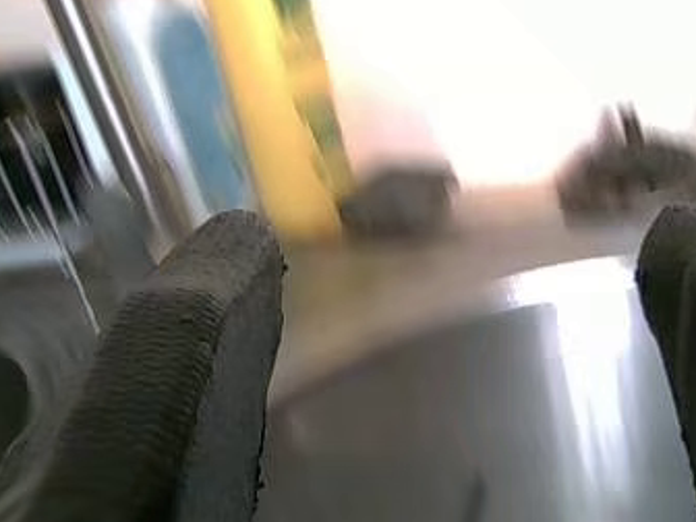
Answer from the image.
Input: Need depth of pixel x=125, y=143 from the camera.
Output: 348 mm.
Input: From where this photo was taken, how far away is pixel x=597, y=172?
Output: 382 mm.
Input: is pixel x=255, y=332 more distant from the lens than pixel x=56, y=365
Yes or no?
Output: No.
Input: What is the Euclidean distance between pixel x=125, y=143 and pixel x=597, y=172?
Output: 210 mm.
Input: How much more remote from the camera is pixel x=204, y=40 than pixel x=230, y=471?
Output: 337 mm.
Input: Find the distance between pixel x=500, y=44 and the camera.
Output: 402 mm.
